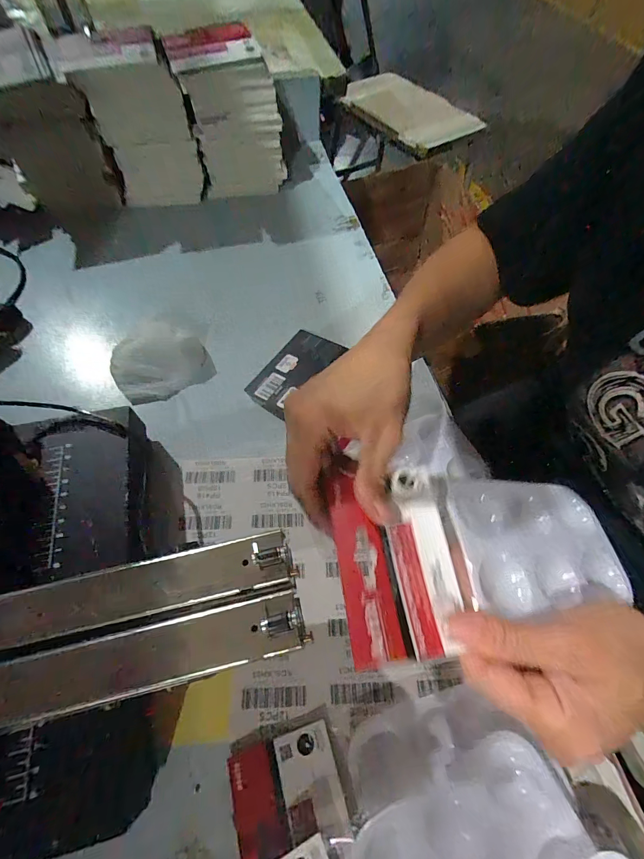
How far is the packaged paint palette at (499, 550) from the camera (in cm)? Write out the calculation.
Opposite edges: (339, 573), (626, 573)
True size ~ 17.6 cm
Size in the image = 626 - 339 = 287 px
Focal length ~ 360 px
Distance = focal length * true size / size in the image = 360 * 17.6 / 287 = 22.1 cm
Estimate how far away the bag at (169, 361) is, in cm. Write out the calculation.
Opposite edges: (113, 380), (202, 340)
True size ~ 9.8 cm
Size in the image = sqrt((202 - 113)**2 + (380 - 340)**2) = 98 px
Distance = focal length * true size / size in the image = 360 * 9.8 / 98 = 36.0 cm
